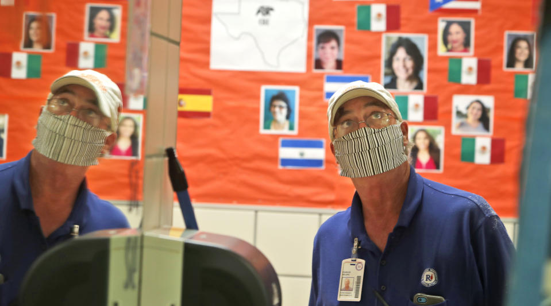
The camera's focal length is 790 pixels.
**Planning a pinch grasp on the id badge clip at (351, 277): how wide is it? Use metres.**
0.05 metres.

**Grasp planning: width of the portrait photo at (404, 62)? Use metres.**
0.16 metres.

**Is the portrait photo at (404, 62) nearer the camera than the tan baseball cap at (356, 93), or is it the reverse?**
The tan baseball cap.

